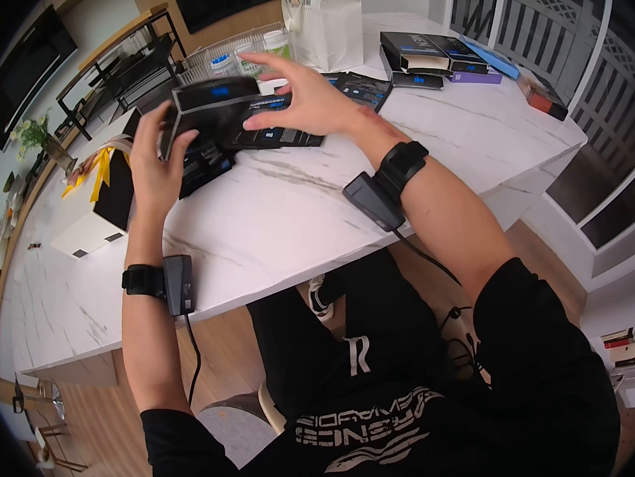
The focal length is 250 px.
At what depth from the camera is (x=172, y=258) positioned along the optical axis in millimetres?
251

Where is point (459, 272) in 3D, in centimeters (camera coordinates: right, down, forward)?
(16.0, 3.8, 24.2)

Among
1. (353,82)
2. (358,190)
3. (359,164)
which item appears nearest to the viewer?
(358,190)

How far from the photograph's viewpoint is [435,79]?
1.184 ft

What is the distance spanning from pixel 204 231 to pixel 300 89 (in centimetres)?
22.0

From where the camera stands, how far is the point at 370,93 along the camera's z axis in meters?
0.381

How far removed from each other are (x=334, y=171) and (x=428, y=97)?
25.4 centimetres

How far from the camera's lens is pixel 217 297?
0.899 ft

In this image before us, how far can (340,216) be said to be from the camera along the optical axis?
0.292 metres

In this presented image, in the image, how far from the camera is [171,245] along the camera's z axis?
317 millimetres

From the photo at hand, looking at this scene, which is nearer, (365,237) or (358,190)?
(358,190)

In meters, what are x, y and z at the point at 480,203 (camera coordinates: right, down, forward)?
(0.176, -0.038, 0.220)

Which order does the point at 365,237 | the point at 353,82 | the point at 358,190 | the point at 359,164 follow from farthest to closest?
the point at 353,82 → the point at 359,164 → the point at 365,237 → the point at 358,190

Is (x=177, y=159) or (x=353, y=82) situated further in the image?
(x=353, y=82)

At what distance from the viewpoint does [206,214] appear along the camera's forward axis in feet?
1.062

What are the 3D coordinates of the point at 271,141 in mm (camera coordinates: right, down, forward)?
(-73, -151, 360)

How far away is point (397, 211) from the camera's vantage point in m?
0.249

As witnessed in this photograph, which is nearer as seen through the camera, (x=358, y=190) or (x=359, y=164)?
(x=358, y=190)

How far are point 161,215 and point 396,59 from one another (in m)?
0.499

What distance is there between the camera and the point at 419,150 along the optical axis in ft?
0.770

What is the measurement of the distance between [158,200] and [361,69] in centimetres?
46.9

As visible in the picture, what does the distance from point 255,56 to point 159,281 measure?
286mm

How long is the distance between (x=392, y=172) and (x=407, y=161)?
0.061 feet
